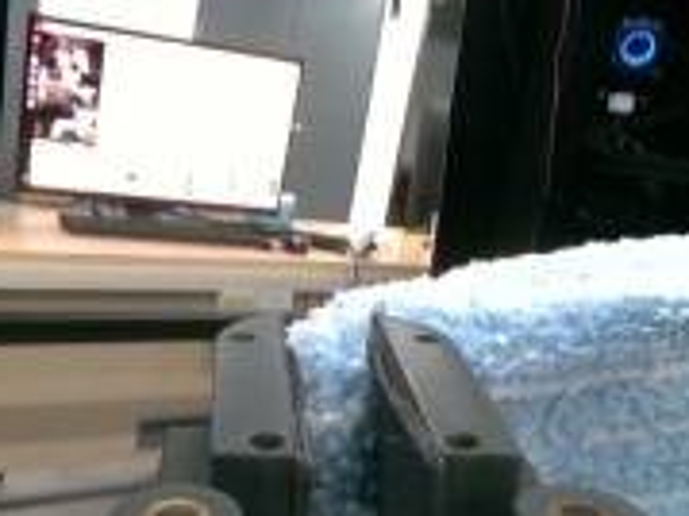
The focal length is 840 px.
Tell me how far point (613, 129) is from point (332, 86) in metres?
3.41

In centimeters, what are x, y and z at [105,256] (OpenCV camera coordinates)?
(-42.8, -0.4, 146.4)

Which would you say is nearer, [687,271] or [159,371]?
[687,271]

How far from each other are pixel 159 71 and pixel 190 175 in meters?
0.23

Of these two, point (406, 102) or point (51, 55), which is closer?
point (51, 55)

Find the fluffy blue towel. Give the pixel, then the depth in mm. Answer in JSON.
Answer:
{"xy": [613, 398], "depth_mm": 139}

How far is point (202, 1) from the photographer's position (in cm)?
430.0

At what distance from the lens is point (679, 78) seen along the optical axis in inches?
60.81

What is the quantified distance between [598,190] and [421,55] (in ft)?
12.08

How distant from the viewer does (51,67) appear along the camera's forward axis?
166.9cm

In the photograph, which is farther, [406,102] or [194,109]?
[406,102]

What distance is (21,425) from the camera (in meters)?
1.44

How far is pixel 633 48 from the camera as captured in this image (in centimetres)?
154.3

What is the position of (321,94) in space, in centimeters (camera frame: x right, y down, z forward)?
(-14.9, -91.1, 483.5)

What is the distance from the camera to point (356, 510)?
0.306ft

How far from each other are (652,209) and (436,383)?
5.166ft

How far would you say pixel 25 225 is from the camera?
157.7cm

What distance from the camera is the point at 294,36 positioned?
15.301 feet
